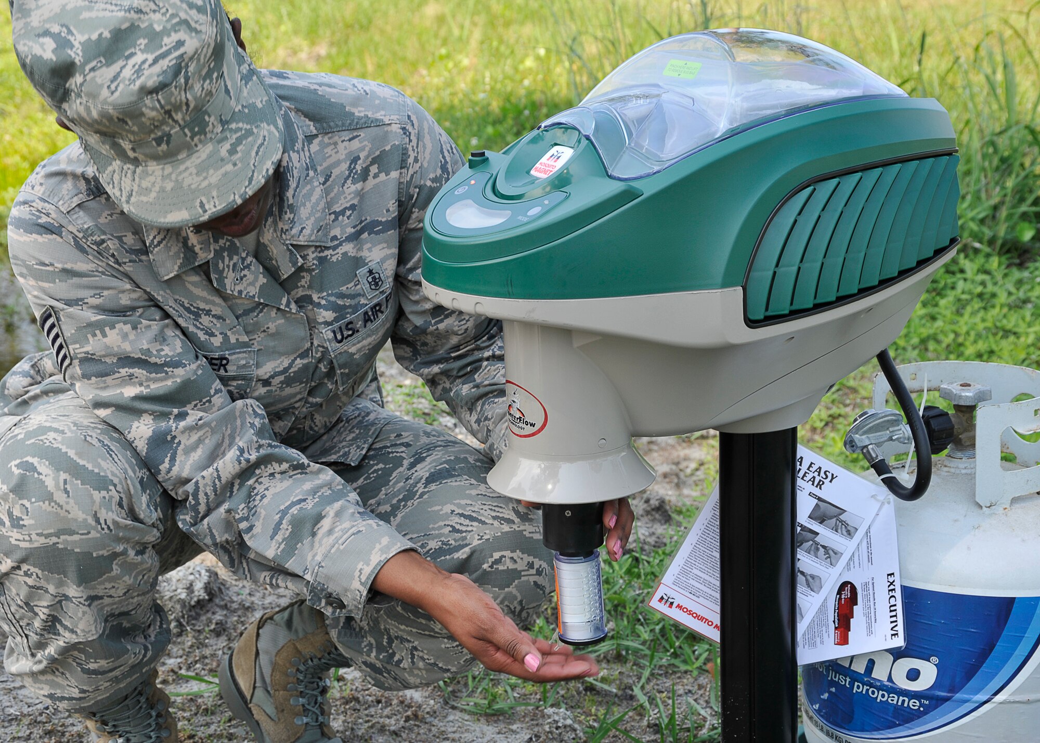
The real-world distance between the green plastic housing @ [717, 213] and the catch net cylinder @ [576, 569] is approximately 39 cm.
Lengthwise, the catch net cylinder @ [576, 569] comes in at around 14 cm.
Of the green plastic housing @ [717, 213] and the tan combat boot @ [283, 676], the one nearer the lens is the green plastic housing.
